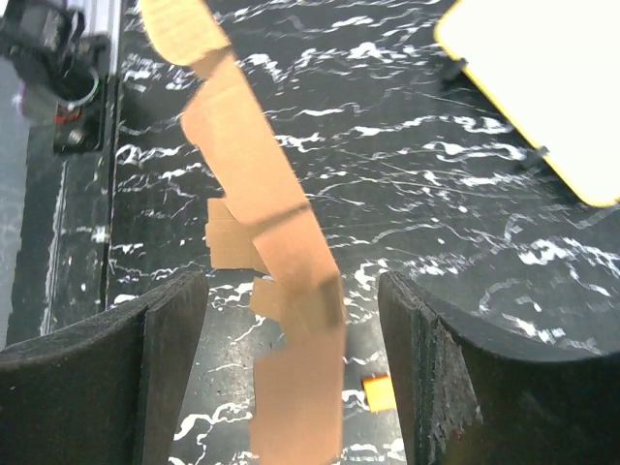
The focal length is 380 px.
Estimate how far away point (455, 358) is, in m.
0.075
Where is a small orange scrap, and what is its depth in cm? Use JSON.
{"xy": [380, 392], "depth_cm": 38.6}
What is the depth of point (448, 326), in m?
0.083
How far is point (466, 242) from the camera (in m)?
0.447
